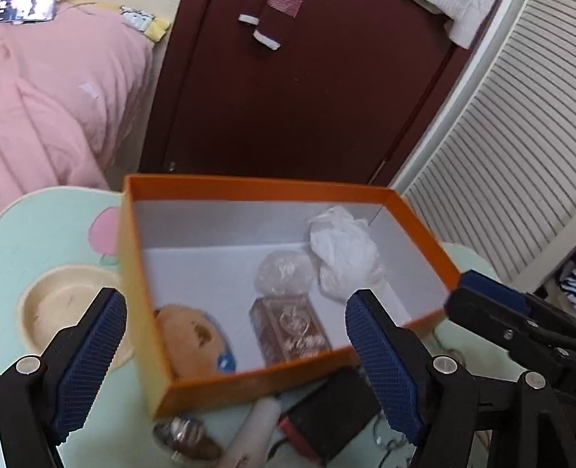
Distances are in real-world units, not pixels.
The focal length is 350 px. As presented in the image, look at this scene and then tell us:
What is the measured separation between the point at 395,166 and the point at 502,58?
517 millimetres

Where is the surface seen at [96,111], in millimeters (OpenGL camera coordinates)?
(-270, 173, -420)

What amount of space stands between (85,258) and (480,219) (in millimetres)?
897

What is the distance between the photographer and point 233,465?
5.84 inches

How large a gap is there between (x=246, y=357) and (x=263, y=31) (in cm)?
72.3

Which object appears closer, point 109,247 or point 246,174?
point 109,247

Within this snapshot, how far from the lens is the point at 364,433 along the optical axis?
0.206 meters

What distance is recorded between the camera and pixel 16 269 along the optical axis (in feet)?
0.579

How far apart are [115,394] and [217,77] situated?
33.98 inches

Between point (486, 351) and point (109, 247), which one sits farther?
point (486, 351)

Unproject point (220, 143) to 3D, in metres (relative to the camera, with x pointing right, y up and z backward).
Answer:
(-0.199, 0.270, -1.002)

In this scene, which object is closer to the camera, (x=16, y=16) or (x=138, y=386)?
(x=138, y=386)

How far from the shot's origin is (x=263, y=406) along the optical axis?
18.0 cm

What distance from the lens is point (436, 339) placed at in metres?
0.303

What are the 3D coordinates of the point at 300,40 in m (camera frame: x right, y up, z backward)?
(0.046, 0.496, -0.803)

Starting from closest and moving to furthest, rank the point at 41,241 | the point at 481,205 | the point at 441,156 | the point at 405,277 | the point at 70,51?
1. the point at 41,241
2. the point at 405,277
3. the point at 70,51
4. the point at 481,205
5. the point at 441,156

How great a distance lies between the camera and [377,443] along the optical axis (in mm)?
203

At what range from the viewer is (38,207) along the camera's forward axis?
0.216m

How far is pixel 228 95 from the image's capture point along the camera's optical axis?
89.4cm

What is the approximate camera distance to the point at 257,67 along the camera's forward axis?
33.31 inches

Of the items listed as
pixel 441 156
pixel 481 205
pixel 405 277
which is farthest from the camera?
pixel 441 156

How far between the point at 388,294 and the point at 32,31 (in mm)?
749

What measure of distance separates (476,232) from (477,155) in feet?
0.712
